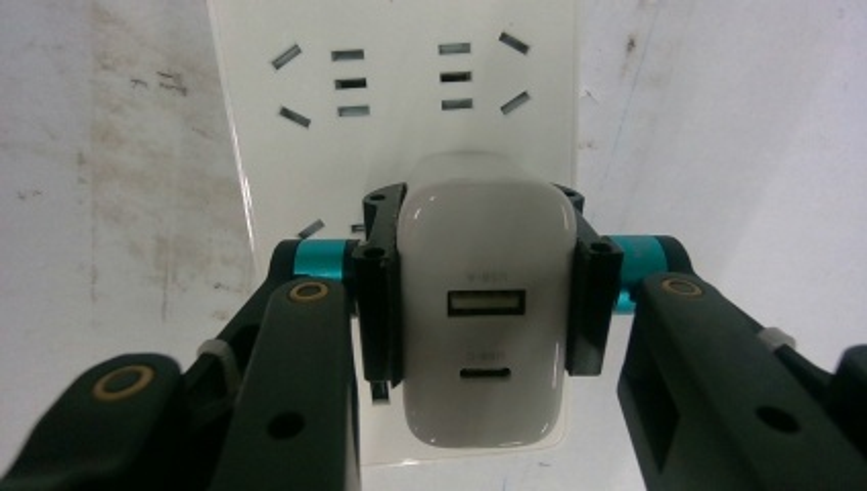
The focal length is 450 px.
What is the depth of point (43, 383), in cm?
15.6
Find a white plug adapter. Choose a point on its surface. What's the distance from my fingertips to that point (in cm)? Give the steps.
Where the fingertips would meet: pixel (468, 271), depth ≈ 11.2 cm
White plug adapter: pixel (485, 219), depth ≈ 8.3 cm
Forward = object depth - fingertip depth = 8.3 - 11.2 = -2.9 cm
Right of the fingertips ≈ 0.1 cm
Down from the fingertips ≈ -1.1 cm
Distance = √(forward² + right² + down²) = √((-2.9)² + 0.1² + (-1.1)²) = 3.1 cm
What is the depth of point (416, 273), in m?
0.086
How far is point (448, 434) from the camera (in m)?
0.096
